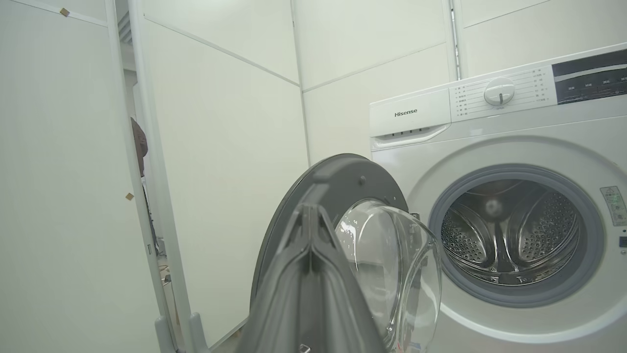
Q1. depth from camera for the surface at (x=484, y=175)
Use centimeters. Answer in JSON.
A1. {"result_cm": 52.5}

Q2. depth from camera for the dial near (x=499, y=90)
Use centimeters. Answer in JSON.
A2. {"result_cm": 52.3}

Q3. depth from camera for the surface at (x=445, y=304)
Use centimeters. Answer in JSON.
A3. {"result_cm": 58.1}

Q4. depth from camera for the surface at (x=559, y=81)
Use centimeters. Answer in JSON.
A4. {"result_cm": 46.5}

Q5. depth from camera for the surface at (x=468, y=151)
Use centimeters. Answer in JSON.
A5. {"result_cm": 56.0}

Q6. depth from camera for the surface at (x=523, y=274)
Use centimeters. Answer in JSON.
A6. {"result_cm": 50.8}

